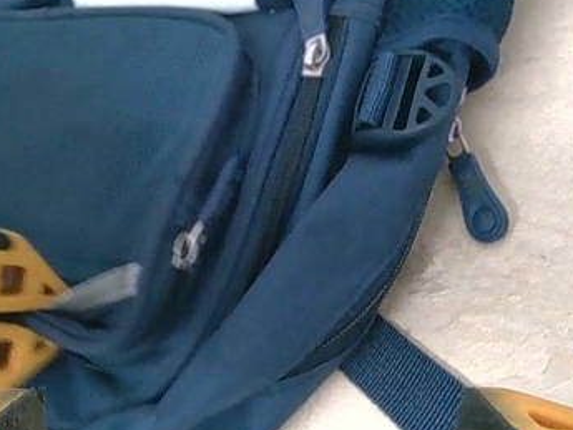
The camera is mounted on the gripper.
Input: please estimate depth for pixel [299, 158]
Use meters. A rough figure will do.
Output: 0.22 meters
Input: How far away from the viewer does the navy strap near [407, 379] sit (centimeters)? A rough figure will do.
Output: 22 centimeters
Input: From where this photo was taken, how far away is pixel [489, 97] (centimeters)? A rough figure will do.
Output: 24 centimeters
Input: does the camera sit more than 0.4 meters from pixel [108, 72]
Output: no
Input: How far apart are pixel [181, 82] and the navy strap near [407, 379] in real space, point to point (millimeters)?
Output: 128 millimeters
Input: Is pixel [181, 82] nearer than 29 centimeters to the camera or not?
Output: yes
